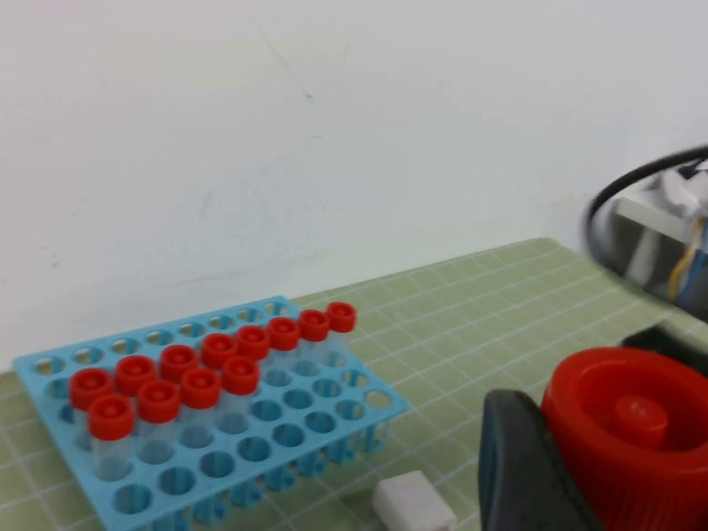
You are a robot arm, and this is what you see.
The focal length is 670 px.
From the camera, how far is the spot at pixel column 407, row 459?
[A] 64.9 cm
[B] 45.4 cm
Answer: [A]
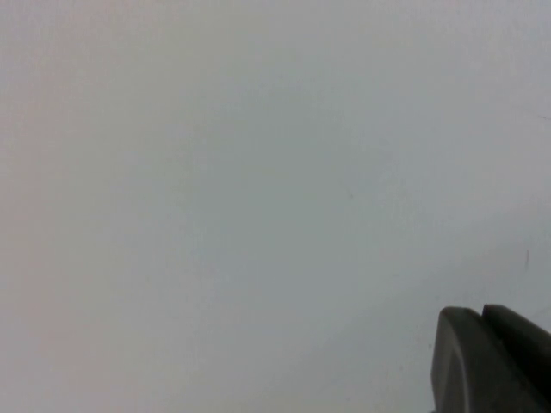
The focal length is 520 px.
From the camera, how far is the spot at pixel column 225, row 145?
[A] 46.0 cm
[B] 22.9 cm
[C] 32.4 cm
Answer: [A]
